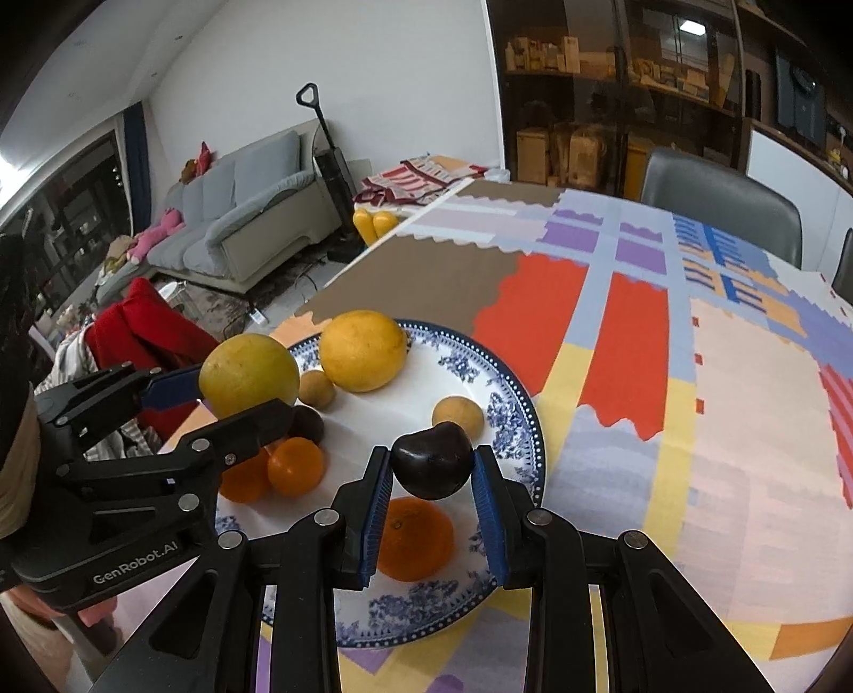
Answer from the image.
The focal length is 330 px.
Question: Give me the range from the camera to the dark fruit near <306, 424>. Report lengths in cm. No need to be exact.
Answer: 18cm

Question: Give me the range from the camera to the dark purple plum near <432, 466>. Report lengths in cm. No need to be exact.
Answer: 10cm

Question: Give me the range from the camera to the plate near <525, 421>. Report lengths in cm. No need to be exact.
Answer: 17cm

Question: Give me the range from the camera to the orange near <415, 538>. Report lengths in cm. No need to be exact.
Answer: 12cm

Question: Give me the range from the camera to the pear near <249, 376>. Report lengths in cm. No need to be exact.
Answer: 12cm

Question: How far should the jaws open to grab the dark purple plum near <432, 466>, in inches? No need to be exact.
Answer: 1in

